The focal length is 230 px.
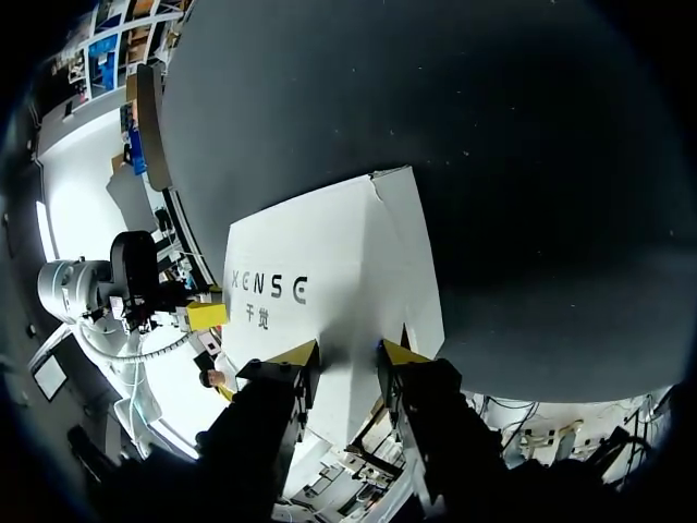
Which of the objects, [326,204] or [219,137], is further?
[219,137]

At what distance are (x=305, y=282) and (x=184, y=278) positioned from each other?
166.5cm

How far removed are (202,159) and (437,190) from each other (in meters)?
0.40

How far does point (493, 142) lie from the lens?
0.292 feet

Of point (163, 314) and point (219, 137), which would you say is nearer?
point (163, 314)

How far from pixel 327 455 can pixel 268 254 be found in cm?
561.7

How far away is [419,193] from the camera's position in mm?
131

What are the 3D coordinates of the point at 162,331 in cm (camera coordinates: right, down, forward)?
(-265.6, 97.9, 231.1)

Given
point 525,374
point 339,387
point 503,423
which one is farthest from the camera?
point 503,423

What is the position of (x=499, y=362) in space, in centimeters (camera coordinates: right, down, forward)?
(11.9, 8.1, 14.4)

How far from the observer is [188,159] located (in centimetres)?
36.7

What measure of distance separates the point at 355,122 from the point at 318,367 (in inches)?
5.88

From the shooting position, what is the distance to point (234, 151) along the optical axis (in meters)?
0.24

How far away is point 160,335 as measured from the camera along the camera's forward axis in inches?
89.73

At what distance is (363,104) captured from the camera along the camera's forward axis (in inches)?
4.79

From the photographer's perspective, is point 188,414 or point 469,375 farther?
point 188,414

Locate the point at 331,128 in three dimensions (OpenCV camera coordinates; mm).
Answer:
(-14, -97, 145)

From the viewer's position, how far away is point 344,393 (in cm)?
10.0

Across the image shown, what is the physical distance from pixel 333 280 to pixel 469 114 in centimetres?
11.2

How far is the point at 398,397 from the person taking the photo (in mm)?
73

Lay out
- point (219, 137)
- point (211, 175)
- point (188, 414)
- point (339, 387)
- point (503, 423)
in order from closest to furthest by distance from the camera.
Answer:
point (339, 387) < point (219, 137) < point (211, 175) < point (503, 423) < point (188, 414)

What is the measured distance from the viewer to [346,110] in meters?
0.13

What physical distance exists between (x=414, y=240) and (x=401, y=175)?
0.04 m
